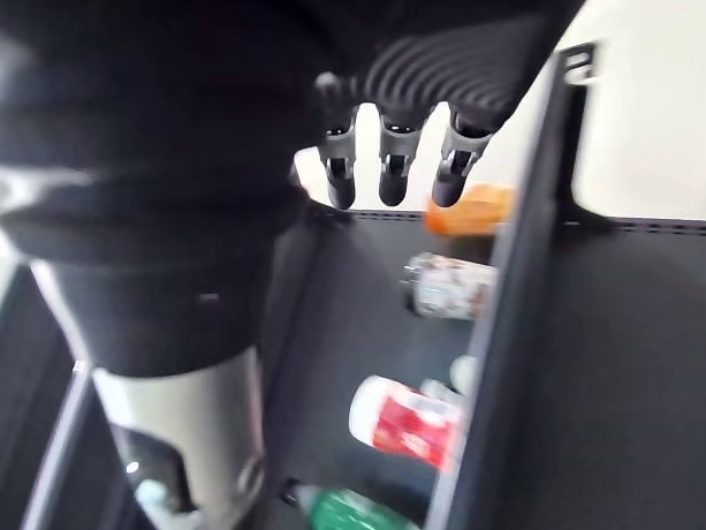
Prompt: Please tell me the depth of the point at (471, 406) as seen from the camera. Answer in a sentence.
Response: The z-distance from the camera to the point at (471, 406) is 0.230 m.

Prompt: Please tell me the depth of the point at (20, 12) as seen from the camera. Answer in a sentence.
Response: The z-distance from the camera to the point at (20, 12) is 0.035 m.

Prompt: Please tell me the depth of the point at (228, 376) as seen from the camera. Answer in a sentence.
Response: The z-distance from the camera to the point at (228, 376) is 0.075 m.

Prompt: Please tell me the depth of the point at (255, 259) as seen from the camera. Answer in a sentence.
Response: The z-distance from the camera to the point at (255, 259) is 0.070 m.

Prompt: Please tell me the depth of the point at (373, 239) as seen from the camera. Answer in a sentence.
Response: The z-distance from the camera to the point at (373, 239) is 0.664 m.

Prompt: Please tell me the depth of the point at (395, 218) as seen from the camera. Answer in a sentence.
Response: The z-distance from the camera to the point at (395, 218) is 0.663 m.

